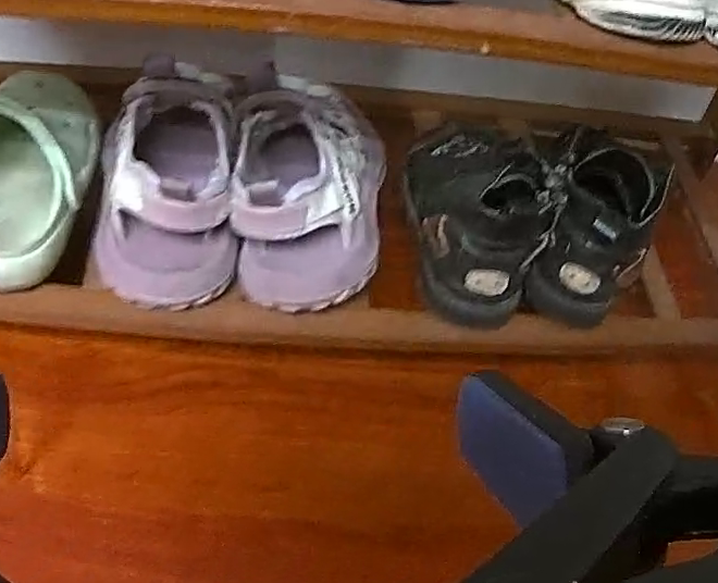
Query: Camera-to-pixel (320, 470) range?
[A] 0.459 metres
[B] 0.283 metres
Result: A
Query: Tell me the distance between the camera and pixel (34, 374).
[A] 0.086 metres
[B] 0.457 metres
[C] 0.150 metres
[D] 0.262 metres
Result: B
Query: What's the depth to pixel (335, 19)?
[A] 0.538 metres
[B] 0.298 metres
[C] 0.972 metres
[D] 1.754 metres
Result: B
Query: Give me the depth of pixel (215, 524).
[A] 0.923 metres
[B] 4.367 metres
[C] 2.007 metres
[D] 0.424 metres
Result: D
